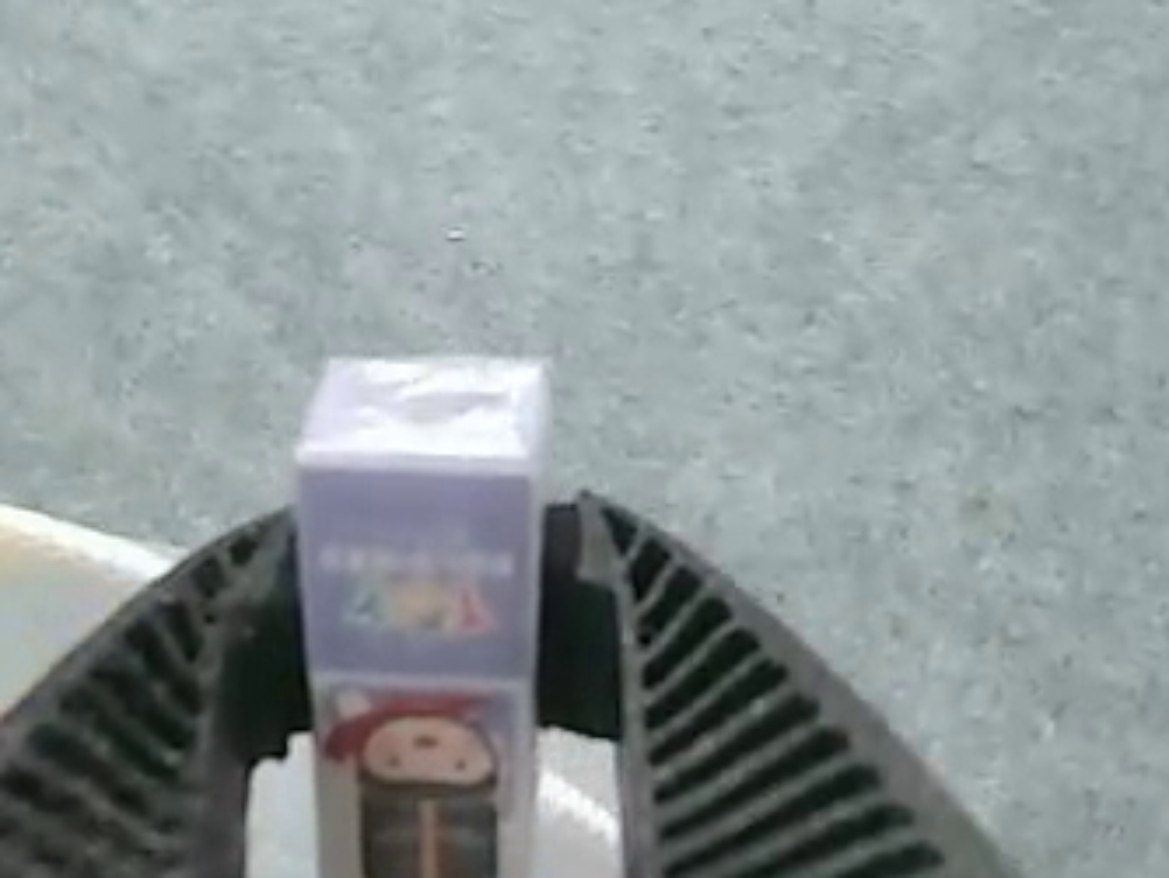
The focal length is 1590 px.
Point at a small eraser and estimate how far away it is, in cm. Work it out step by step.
Pixel: (421, 456)
Edges: (316, 736), (533, 736)
Apparent span = 533 - 316 = 217 px
Actual span ~ 1.7 cm
Depth = focal length * actual span / apparent span = 1590 * 1.7 / 217 = 12.5 cm
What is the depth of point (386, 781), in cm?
13.0
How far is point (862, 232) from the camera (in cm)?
41.9
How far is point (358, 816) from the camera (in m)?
0.13
